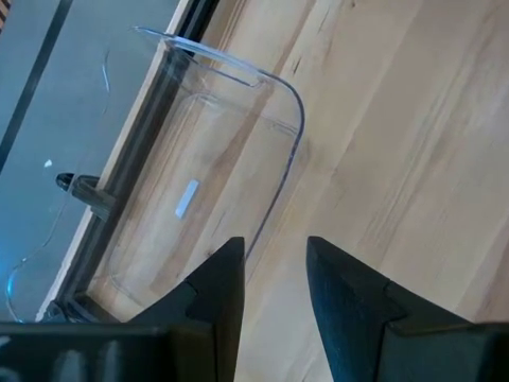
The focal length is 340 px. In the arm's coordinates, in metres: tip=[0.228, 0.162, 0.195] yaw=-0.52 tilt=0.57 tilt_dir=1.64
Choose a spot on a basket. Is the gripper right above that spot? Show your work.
Basket: pixel (209, 159)
Going straight down, the gripper lands at: (339, 240)
Offset right in the image ~ -0.124 m
Offset up in the image ~ 0.080 m
Image right, in the arm's axes = (cos(yaw), sin(yaw)) = (cos(-0.52), sin(-0.52)) = (0.868, -0.497)
Image up, in the arm's axes = (-sin(yaw), cos(yaw)) = (0.497, 0.868)
Move = offset right * image right + offset up * image up = -0.124 * (0.868, -0.497) + 0.080 * (0.497, 0.868) = (-0.068, 0.131) m
Goal = tip + move = (0.228, 0.162) + (-0.068, 0.131) = (0.160, 0.293) m
Distance to move = sqrt((-0.068)**2 + 0.131**2) = 0.148 m
Lined up (within 0.02 m)? 0.148 >= 0.02, so no
